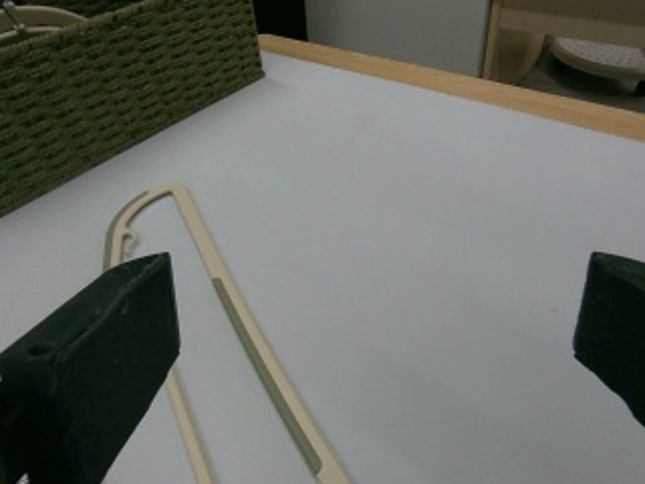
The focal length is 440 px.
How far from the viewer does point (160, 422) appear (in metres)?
0.236

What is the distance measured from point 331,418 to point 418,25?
5.134 ft

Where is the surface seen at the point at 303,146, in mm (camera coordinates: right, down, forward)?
(-18, -93, 424)

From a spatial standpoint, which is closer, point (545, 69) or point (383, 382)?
point (383, 382)

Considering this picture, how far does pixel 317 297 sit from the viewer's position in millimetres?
287

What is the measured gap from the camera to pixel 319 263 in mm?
309

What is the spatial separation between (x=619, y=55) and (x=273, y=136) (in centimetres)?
171.8

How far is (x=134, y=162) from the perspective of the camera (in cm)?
43.4

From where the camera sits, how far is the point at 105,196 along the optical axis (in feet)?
1.302

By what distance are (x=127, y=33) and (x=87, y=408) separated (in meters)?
0.434

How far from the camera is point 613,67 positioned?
1544 mm

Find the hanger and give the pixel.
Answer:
(242, 333)

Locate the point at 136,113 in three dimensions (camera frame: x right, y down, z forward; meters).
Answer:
(-0.187, -0.129, 0.445)

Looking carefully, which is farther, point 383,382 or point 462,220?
point 462,220

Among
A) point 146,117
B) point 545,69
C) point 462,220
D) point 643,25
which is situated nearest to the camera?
point 462,220

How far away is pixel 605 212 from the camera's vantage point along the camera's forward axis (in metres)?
0.313

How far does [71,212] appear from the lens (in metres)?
0.384

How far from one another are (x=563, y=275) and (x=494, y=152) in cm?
14.7
